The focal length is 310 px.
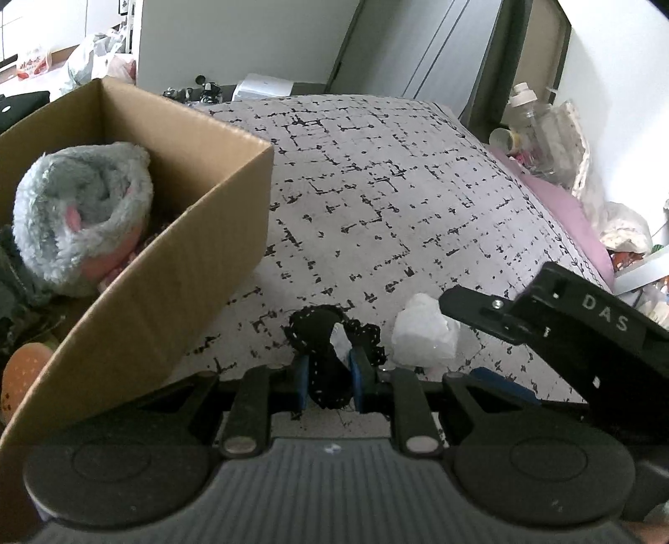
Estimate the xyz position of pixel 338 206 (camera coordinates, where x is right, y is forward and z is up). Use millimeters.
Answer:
(6, 247, 59)

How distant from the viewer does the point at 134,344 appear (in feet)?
0.295

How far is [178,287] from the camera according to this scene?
104 mm

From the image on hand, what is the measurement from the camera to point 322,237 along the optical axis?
22.5cm

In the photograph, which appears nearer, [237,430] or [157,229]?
[237,430]

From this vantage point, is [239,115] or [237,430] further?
[239,115]

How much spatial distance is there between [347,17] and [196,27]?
0.663m

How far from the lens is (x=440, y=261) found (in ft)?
0.822

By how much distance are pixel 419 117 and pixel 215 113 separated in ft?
0.928

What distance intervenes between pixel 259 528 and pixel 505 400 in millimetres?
71

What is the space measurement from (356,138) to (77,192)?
27.6cm

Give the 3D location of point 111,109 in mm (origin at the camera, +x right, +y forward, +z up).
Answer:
(-140, 139, 109)

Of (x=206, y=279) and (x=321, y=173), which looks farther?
(x=321, y=173)

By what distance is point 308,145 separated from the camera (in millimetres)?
282

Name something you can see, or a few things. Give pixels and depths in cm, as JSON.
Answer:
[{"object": "black speckled scrunchie", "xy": [325, 334], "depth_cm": 14.0}, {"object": "patterned bedspread", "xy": [397, 197], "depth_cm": 27.9}, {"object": "cardboard box", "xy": [167, 268], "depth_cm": 9.2}, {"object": "pink sheet", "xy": [572, 222], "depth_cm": 40.8}]

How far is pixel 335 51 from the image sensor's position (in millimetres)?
1164

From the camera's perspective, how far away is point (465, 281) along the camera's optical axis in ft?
0.806

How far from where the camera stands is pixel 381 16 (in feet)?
3.063
